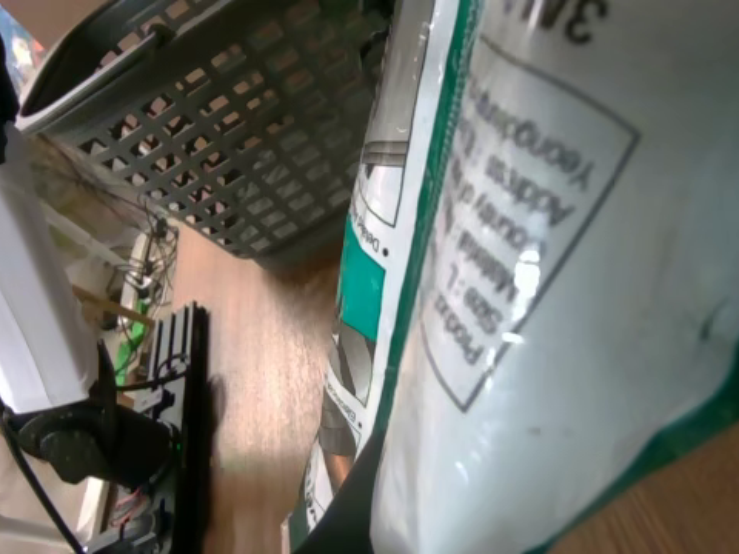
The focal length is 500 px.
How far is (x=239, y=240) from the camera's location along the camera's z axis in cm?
57.3

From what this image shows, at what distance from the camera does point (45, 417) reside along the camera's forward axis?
1.298ft

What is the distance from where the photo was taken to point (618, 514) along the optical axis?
30.2 cm

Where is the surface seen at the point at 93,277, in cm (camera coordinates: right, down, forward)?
(-135.6, 0.4, 257.9)

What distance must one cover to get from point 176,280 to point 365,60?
0.43m

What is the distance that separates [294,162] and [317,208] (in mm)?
68

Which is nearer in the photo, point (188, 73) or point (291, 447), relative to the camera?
point (188, 73)

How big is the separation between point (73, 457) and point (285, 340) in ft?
0.69

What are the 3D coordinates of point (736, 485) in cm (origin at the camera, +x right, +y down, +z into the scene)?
(22.0, 12.5, 27.9)

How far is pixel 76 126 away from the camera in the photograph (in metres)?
0.43

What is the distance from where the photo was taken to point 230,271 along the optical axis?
67.3 centimetres

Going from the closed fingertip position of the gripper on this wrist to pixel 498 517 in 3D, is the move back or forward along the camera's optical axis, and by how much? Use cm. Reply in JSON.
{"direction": "back", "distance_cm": 3.5}

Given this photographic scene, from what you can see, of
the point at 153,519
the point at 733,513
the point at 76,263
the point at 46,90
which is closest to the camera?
the point at 733,513

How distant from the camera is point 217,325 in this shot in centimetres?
61.8

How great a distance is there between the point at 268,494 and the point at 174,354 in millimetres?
223

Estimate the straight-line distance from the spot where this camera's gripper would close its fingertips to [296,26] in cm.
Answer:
40.7

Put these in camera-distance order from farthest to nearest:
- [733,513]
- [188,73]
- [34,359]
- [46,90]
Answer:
[46,90] → [188,73] → [34,359] → [733,513]

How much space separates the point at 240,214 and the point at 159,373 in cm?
20.6

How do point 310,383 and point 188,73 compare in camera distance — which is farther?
point 310,383

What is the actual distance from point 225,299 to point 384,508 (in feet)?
1.98

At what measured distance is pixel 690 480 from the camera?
0.960 feet

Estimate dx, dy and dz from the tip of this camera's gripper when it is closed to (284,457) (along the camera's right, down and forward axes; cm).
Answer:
(-8.4, 12.8, 36.3)

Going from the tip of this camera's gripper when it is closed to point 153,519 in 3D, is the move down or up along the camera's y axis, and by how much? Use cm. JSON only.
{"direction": "down", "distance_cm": 17.9}

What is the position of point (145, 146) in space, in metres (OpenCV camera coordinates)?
(-0.199, -0.117, 0.464)

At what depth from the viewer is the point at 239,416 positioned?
1.686ft

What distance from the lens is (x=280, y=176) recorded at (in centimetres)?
51.9
